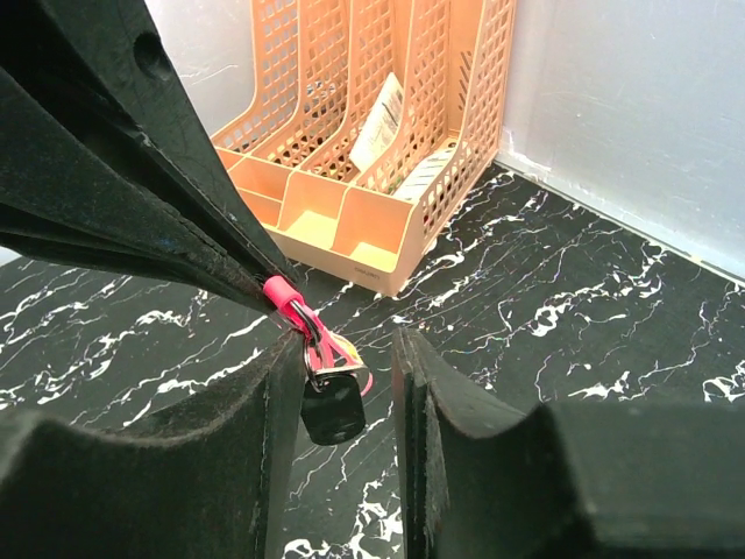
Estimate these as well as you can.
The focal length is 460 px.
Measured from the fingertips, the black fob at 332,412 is 2.5 cm away.
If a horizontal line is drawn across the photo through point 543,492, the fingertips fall above it.
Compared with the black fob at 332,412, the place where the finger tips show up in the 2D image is higher.
